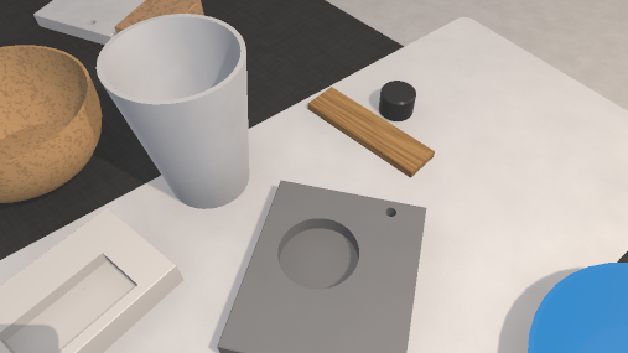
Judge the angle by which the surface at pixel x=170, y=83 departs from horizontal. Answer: 83°.
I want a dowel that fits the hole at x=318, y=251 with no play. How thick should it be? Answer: 5.0 centimeters.
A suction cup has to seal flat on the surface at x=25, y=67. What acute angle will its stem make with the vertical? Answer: 83°.
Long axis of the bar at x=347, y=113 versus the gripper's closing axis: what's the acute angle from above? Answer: 43°.
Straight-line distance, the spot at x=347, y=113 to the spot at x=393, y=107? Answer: 3.7 centimeters.
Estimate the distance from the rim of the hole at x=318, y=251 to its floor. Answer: 1.2 centimeters.
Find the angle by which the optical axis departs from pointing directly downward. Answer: 39°.
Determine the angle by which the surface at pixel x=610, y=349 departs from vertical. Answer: 90°.
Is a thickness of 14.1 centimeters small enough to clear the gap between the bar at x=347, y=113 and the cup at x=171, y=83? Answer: No.
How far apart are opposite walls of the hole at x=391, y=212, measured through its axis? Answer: 0.7 centimeters.
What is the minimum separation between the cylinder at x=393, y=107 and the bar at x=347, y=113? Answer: 0.6 centimeters.
